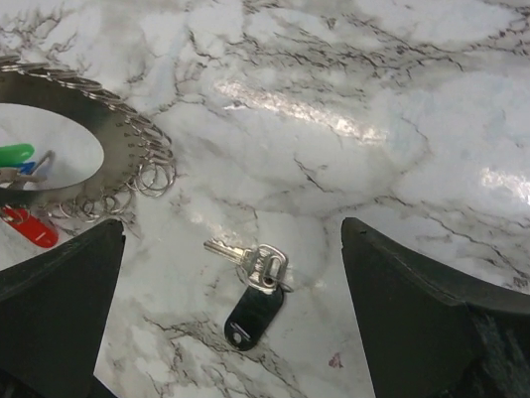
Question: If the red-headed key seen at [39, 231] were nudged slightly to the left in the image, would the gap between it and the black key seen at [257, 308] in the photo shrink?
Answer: no

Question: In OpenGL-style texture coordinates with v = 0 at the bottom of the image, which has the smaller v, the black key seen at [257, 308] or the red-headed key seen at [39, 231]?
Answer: the black key

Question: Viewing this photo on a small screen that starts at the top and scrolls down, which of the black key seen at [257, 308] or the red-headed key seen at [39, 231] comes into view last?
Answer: the black key

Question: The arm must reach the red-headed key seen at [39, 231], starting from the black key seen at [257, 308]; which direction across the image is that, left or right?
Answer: left

